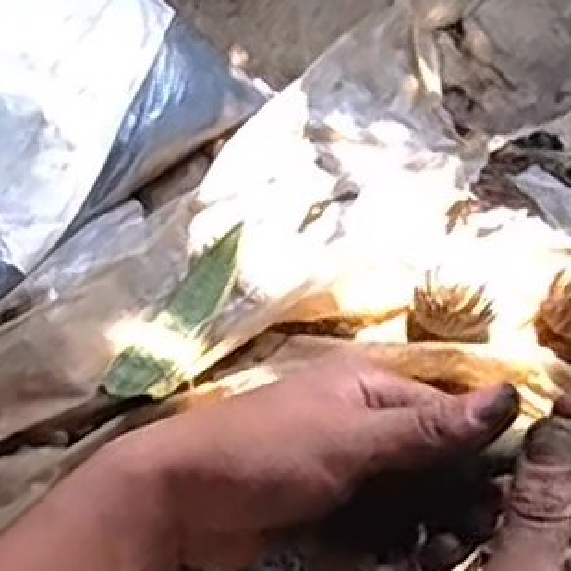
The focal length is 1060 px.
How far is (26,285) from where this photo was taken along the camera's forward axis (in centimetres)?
71.2

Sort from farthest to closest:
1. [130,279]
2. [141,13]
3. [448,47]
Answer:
[448,47] > [141,13] > [130,279]

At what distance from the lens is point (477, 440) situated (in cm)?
37.0

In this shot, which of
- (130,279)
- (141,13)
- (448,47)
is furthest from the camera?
(448,47)

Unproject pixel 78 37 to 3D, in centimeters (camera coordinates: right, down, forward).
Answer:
(-16.0, -19.2, 80.0)

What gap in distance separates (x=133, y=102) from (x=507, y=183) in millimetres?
313

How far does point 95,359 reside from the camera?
71.6cm

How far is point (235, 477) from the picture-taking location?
1.207ft

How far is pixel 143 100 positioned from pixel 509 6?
38.2cm

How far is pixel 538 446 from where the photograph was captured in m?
0.365

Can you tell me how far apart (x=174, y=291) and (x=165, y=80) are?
0.171 meters

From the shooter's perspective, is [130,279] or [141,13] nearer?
[130,279]

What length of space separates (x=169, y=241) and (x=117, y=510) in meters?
0.438

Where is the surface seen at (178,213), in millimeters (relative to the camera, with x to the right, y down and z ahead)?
(-82, -55, 805)

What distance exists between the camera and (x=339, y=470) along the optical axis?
371 millimetres

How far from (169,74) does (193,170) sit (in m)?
0.078

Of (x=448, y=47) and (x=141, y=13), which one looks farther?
(x=448, y=47)

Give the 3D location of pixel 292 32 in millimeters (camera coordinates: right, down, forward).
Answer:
(6, -224, 936)

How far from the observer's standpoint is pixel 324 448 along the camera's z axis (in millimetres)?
370

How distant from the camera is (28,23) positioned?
785 mm

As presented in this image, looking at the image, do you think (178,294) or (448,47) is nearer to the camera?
(178,294)

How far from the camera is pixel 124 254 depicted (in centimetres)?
75.7

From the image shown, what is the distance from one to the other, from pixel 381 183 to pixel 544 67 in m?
0.213
